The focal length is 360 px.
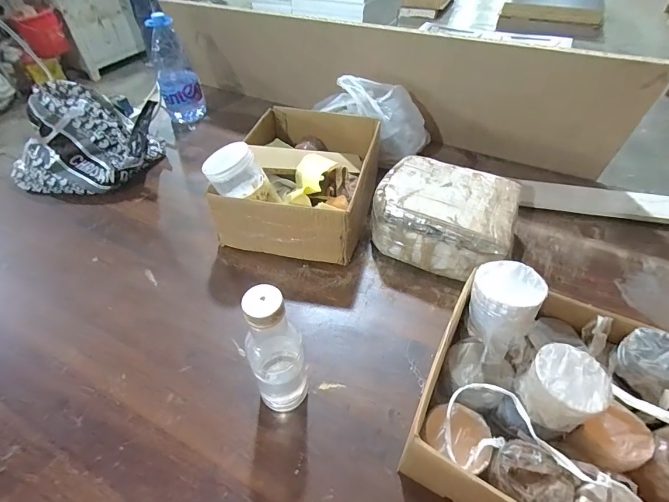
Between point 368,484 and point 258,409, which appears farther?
point 258,409

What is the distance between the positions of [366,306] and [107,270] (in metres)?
0.459

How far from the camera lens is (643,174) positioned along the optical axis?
1981 mm

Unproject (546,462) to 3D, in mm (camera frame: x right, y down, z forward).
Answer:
(208, 208, 353)

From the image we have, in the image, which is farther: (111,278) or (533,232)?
(533,232)

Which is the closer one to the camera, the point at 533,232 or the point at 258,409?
the point at 258,409

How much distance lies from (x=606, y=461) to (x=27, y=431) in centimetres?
66.9

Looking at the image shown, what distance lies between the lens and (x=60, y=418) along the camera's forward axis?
0.465 m

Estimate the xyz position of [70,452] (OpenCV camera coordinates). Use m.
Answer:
(-0.320, 0.245, 0.438)

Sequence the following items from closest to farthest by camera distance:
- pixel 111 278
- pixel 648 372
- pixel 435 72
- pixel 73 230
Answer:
pixel 648 372
pixel 111 278
pixel 73 230
pixel 435 72

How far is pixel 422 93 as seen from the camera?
0.867 m

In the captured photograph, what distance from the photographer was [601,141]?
2.278 ft

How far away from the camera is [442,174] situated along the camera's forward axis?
25.54 inches

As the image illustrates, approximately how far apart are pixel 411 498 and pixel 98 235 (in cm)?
67.8

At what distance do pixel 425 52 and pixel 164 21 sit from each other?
0.592m

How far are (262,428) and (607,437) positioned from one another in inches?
15.20

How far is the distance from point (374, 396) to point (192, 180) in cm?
60.8

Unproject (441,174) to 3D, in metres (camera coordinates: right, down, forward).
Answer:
(0.192, -0.138, 0.649)

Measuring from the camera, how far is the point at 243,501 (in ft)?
1.350

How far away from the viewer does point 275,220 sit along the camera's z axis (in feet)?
1.918

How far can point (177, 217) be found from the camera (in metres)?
0.714

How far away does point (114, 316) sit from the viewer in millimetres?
570

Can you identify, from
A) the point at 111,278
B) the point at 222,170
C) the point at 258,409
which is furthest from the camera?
the point at 111,278
